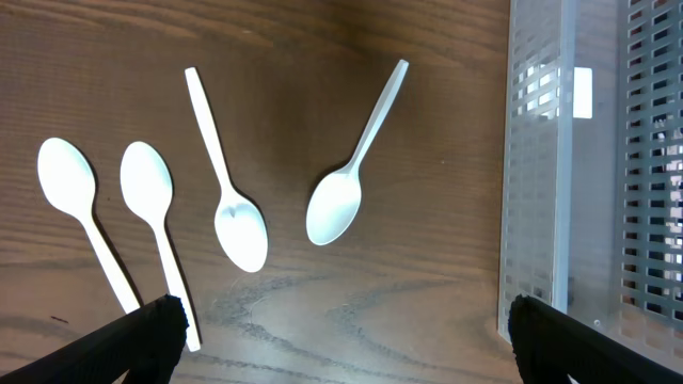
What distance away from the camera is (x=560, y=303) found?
0.691ft

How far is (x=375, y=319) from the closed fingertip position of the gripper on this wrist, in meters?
0.205

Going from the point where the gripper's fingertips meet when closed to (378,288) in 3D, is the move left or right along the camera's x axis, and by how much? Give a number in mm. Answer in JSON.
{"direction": "right", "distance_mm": 29}

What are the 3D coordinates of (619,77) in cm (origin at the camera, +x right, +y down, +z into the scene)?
(24.6, -10.3, 30.7)

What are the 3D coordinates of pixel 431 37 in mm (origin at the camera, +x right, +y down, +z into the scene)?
(75, -133, 297)

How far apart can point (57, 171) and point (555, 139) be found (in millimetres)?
361

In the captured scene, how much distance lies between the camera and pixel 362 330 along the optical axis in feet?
0.933

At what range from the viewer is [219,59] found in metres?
0.280

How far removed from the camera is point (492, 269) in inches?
11.62

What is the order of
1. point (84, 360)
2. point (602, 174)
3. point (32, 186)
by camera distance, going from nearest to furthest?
point (84, 360), point (32, 186), point (602, 174)

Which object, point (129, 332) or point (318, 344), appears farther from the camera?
point (318, 344)

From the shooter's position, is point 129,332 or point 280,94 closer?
point 129,332

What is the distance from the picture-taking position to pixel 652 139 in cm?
27.7

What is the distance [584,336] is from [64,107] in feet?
1.137

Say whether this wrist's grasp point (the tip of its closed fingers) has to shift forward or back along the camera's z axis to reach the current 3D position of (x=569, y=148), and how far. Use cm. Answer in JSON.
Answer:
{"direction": "forward", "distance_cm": 11.9}

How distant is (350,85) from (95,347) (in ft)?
0.850

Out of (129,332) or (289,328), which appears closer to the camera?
(129,332)

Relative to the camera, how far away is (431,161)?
29.3 centimetres

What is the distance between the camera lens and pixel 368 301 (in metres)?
0.285

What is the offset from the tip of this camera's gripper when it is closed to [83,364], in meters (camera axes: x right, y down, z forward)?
(-0.045, -0.003, -0.035)

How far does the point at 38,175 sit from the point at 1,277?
8.1 centimetres

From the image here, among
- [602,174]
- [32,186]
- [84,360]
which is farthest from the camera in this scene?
[602,174]

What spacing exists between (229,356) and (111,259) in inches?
4.71

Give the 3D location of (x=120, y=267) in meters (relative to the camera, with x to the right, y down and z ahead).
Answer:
(-0.175, 0.058, 0.268)

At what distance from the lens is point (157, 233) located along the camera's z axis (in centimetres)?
27.1

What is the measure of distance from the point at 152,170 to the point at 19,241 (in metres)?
0.111

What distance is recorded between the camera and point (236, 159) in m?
0.279
